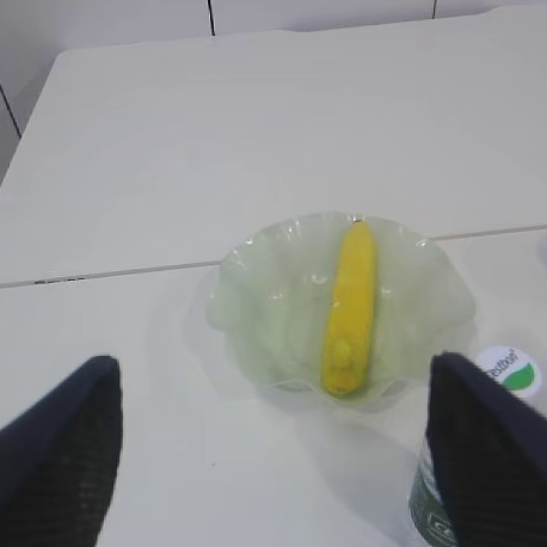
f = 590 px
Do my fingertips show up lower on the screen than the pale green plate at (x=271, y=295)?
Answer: yes
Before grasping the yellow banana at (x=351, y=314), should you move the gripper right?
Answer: yes
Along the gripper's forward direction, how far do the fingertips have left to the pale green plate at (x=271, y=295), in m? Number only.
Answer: 0.400
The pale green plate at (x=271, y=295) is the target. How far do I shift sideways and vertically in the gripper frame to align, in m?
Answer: right: 0.003; down: 0.171
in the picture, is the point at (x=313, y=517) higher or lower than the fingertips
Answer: lower
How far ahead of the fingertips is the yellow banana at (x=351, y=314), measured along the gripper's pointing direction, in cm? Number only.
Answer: 34.1
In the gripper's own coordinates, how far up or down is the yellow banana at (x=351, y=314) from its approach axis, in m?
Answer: down: 0.160
